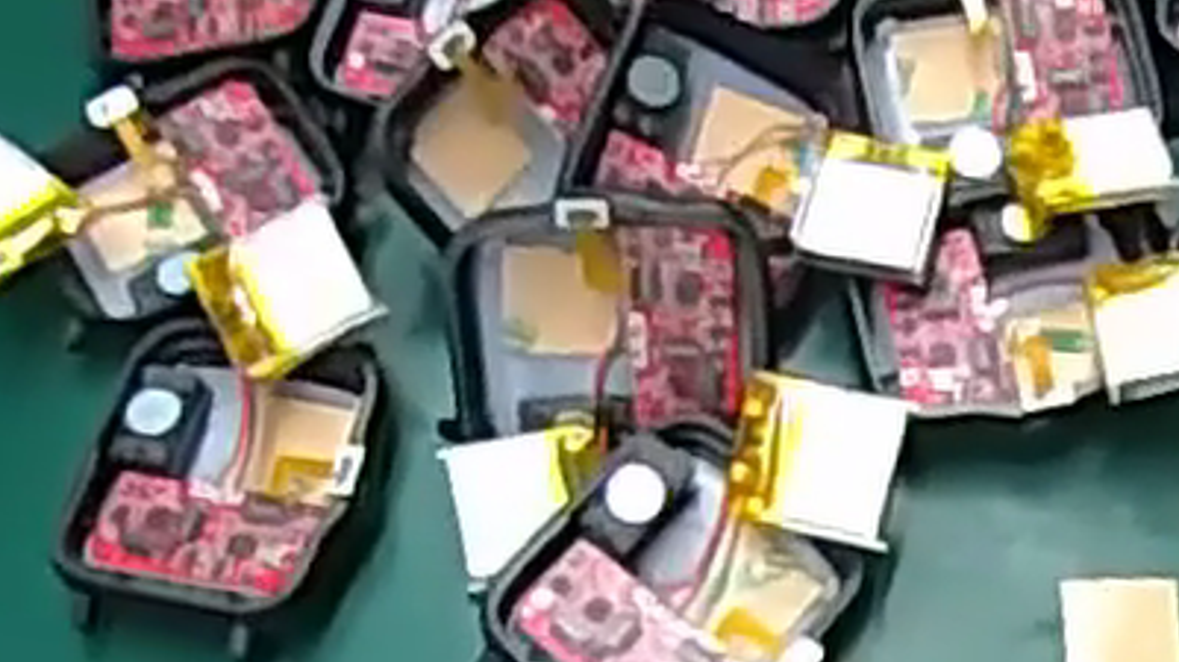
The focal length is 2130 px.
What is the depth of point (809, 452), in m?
0.273
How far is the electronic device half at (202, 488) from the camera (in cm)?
28.8
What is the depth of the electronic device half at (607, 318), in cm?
28.7
